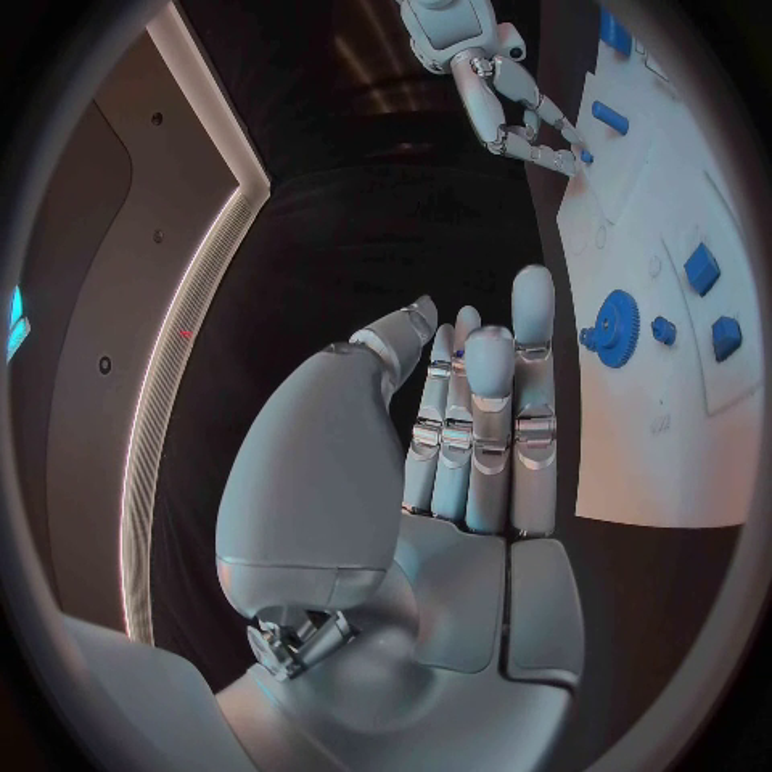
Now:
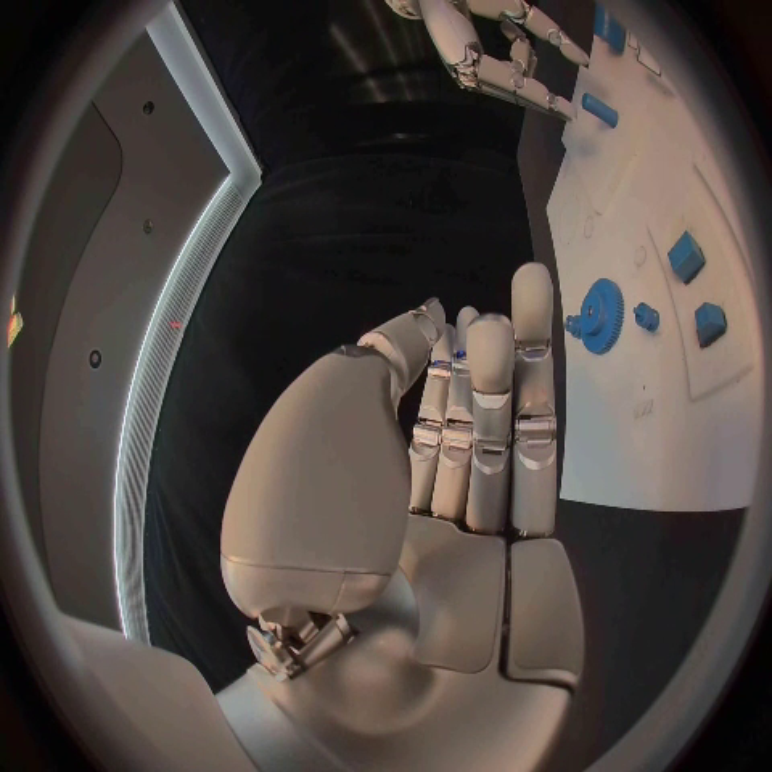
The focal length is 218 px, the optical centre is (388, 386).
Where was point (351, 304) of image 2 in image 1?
[360, 316]
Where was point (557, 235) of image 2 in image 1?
[568, 245]
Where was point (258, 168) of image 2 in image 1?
[266, 179]
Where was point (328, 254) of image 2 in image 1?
[337, 266]
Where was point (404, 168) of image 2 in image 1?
[412, 178]
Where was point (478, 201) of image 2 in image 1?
[486, 211]
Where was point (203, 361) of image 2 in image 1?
[212, 370]
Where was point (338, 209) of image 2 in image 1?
[346, 220]
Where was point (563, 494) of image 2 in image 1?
[579, 512]
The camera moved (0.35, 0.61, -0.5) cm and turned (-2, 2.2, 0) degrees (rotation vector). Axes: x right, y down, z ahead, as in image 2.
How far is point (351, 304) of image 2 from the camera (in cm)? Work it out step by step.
Same point in image 1: (360, 316)
Lens distortion: too large to triangulate
Depth by eye ≈ 69.7 cm
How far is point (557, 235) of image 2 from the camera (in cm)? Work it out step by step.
Same point in image 1: (568, 245)
Lens distortion: too large to triangulate
Depth by eye ≈ 24.1 cm
